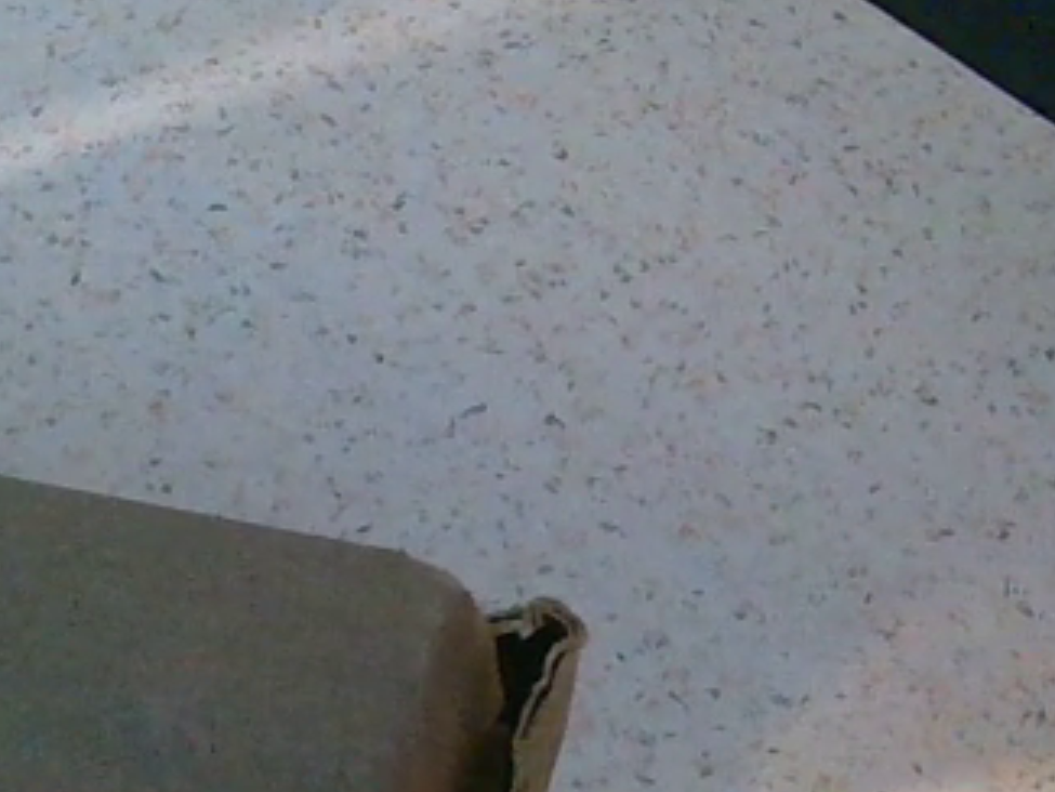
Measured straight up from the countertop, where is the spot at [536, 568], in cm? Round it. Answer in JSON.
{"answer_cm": 0}
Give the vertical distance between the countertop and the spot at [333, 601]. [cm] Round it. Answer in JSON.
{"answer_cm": 17}
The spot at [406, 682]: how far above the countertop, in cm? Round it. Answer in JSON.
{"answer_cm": 17}
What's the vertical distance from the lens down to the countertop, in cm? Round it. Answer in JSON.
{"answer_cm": 26}
